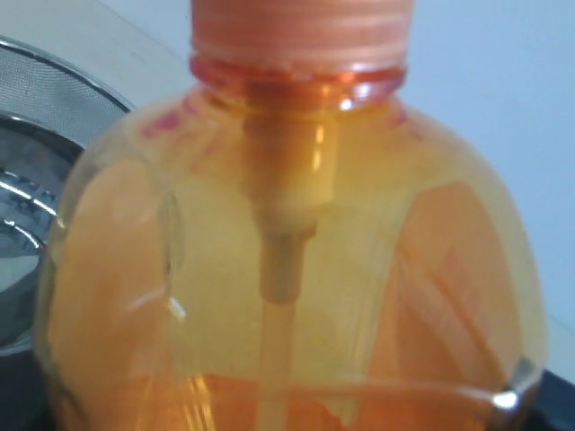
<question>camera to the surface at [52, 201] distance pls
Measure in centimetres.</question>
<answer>The depth is 21.9 centimetres.</answer>
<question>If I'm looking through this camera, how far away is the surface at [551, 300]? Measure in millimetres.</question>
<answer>Around 504 millimetres.</answer>
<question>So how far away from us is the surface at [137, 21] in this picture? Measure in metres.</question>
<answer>0.535 metres.</answer>
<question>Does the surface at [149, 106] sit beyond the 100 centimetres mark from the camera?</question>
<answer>no</answer>
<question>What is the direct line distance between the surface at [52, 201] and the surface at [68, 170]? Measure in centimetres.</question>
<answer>Approximately 1.8 centimetres.</answer>
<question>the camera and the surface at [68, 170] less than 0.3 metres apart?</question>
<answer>yes</answer>
